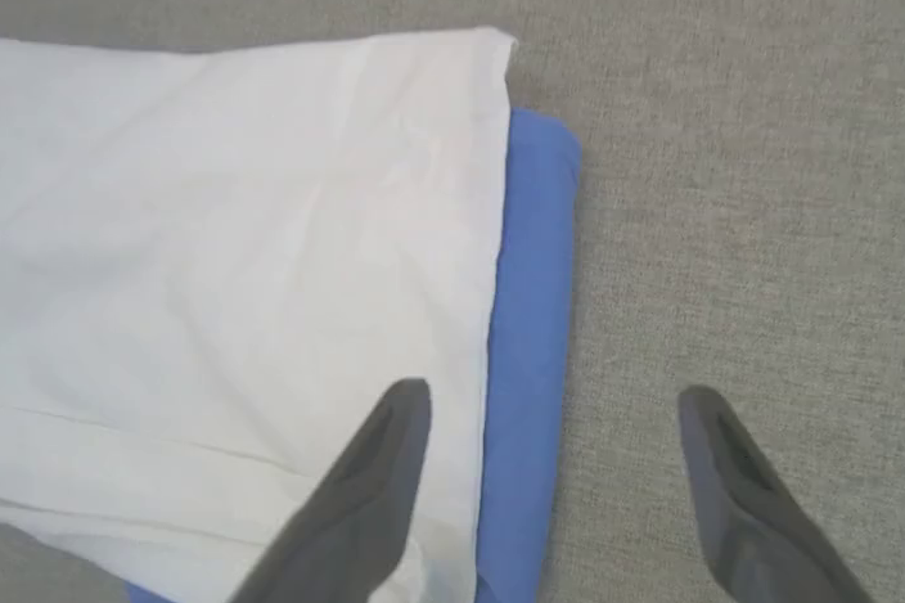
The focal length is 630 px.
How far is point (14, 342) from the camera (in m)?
0.233
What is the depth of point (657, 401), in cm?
18.1
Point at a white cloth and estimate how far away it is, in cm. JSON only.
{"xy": [162, 242], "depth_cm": 21.8}
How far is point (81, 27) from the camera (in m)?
0.297
